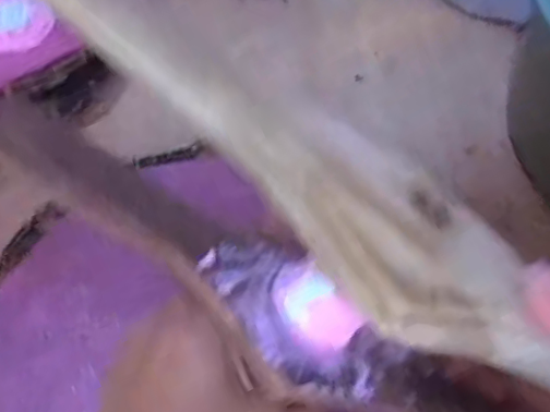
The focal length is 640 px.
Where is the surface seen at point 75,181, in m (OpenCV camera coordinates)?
(-0.068, -0.008, 0.217)

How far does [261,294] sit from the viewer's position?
0.235m

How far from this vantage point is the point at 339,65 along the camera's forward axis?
0.668 metres

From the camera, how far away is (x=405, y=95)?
65.2 centimetres

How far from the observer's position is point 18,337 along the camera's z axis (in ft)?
1.547

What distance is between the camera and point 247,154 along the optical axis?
7.32 inches

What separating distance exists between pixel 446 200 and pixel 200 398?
0.112 meters

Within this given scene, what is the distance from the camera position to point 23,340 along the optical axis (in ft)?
1.542

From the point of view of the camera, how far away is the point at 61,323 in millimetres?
483

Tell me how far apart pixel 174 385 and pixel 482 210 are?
0.440 m

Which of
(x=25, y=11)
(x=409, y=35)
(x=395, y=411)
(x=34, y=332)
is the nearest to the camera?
(x=395, y=411)

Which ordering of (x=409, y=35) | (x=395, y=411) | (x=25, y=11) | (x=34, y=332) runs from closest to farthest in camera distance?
(x=395, y=411) → (x=34, y=332) → (x=25, y=11) → (x=409, y=35)

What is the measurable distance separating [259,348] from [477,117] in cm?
49.9

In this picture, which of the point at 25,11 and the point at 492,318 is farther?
the point at 25,11

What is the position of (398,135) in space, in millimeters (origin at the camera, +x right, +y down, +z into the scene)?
(122, -69, 631)

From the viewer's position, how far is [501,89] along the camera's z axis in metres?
0.677

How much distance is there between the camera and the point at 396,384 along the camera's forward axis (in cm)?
24.9

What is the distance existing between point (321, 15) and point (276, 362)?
553 millimetres

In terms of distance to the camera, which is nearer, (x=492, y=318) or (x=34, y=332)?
(x=492, y=318)

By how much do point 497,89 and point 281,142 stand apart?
0.555m

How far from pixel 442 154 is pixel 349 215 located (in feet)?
1.529

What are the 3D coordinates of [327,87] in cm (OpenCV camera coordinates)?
(5.3, -12.0, 64.9)
